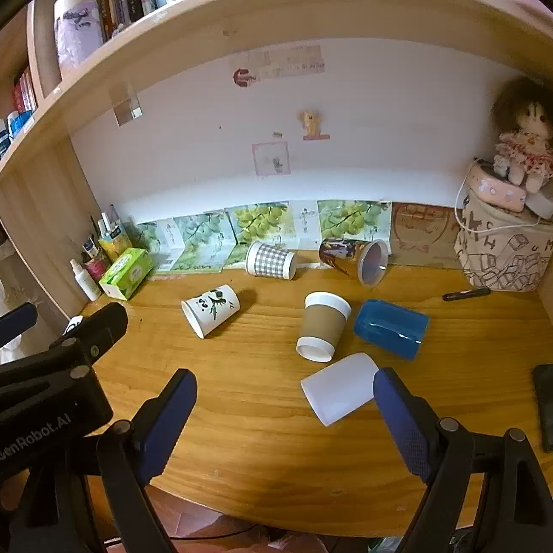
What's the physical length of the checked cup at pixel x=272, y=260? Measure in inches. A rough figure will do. 4
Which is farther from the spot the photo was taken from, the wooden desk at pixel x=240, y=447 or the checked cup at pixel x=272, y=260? checked cup
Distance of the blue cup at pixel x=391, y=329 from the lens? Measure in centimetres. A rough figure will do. 33
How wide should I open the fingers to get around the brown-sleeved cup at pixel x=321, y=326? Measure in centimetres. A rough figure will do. 6
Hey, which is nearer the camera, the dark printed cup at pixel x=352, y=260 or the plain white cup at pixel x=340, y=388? plain white cup
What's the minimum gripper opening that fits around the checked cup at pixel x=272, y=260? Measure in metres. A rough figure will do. 0.06
